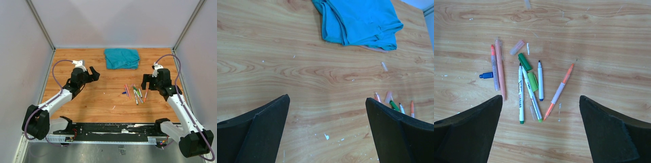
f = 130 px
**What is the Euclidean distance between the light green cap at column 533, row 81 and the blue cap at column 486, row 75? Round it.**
Approx. 0.11 m.

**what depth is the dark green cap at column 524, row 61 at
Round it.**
Approx. 0.28 m.

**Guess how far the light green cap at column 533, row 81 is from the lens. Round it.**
Approx. 0.28 m.

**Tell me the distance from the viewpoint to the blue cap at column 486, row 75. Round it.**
Approx. 0.30 m.

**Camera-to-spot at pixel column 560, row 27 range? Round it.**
Approx. 0.28 m.

